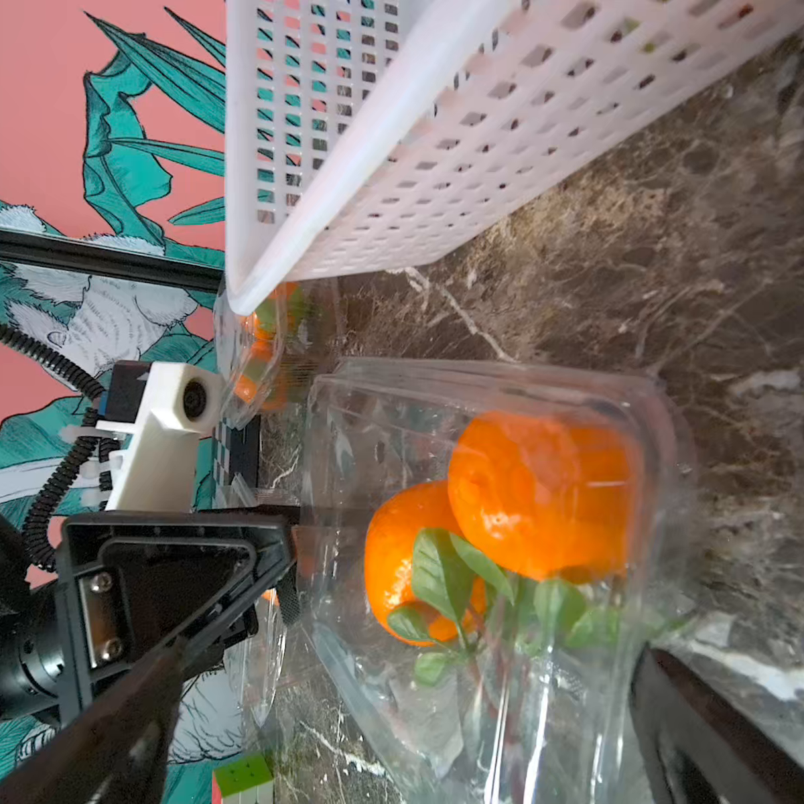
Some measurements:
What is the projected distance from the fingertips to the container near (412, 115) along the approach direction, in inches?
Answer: approximately 1.5 inches
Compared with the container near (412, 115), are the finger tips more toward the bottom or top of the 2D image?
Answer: bottom
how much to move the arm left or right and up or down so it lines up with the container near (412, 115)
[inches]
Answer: right: 0.0 inches, up: 3.8 inches
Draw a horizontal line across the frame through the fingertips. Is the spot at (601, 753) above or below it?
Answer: below
